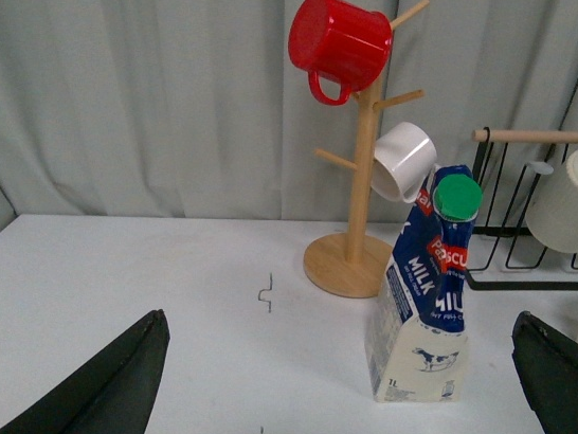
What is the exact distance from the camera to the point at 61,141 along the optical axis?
56.9cm

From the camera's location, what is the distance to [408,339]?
0.321m

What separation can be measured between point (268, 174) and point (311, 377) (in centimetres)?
28.8

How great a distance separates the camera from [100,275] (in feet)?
1.723

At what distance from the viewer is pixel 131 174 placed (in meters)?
0.585

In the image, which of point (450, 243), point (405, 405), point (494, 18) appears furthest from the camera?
point (494, 18)

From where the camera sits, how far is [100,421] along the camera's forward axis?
0.071 metres

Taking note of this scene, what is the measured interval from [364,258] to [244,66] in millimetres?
276

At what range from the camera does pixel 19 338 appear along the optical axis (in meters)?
0.436

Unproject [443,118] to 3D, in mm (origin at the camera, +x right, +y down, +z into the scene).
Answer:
(192, -123, 526)

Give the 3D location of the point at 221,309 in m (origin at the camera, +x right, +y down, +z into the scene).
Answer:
(-0.076, 0.104, 0.475)

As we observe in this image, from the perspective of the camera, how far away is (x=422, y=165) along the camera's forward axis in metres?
0.479

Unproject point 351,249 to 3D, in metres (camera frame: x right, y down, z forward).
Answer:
(0.077, 0.040, 0.518)

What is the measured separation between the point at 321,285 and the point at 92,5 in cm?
39.8

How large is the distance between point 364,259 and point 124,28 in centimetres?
39.3

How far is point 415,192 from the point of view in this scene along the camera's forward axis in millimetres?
510

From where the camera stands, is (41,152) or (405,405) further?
(41,152)

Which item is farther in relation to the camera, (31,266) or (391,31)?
(31,266)

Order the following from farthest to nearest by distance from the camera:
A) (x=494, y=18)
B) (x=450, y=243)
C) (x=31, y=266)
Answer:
(x=31, y=266)
(x=494, y=18)
(x=450, y=243)

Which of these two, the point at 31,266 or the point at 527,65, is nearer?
the point at 527,65

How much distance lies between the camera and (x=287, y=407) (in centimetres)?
36.9

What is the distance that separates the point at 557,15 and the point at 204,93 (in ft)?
1.321

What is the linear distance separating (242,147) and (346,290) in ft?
0.755
